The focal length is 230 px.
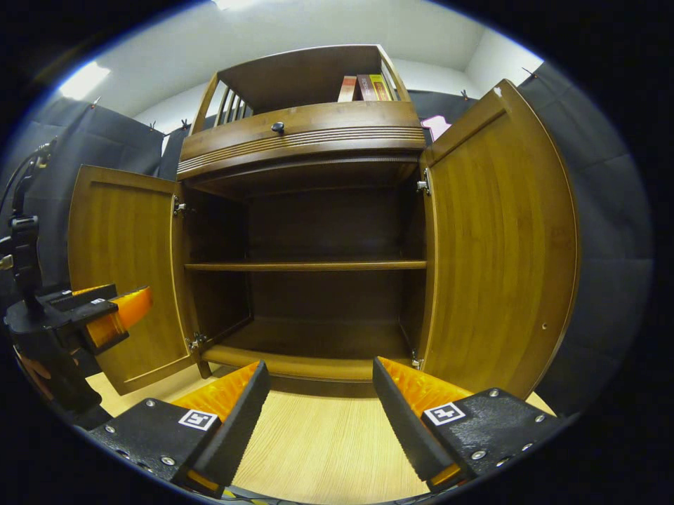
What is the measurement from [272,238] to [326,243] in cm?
19.7

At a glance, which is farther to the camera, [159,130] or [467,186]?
[159,130]

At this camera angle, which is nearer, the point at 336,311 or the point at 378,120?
the point at 378,120

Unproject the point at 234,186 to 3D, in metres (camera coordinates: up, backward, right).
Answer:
(0.206, -0.543, -0.275)

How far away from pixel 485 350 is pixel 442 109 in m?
1.214

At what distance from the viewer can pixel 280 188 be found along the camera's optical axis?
63.2cm

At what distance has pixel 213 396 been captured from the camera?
0.087 meters

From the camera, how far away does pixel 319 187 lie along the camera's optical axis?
66.4 cm

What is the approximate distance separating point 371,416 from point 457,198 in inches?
20.28

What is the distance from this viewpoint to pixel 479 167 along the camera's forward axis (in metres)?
0.199

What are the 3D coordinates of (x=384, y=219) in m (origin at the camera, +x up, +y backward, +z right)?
(0.128, -0.749, 0.163)

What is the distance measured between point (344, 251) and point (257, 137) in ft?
1.636

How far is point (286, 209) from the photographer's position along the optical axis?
78.6 centimetres

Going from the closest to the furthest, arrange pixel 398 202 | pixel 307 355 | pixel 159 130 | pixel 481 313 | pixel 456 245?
pixel 481 313 < pixel 456 245 < pixel 307 355 < pixel 398 202 < pixel 159 130

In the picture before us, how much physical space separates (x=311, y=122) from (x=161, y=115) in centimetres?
143.7

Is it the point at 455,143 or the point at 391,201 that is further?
the point at 391,201

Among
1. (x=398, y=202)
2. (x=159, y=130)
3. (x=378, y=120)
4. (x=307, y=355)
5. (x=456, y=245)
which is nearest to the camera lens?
(x=456, y=245)

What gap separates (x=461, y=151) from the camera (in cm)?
22.7

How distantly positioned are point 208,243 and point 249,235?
0.242m

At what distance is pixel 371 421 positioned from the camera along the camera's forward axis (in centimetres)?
35.5

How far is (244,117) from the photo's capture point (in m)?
0.812

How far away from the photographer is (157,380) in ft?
1.013

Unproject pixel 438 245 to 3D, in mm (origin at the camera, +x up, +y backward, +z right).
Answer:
(15, -348, 169)
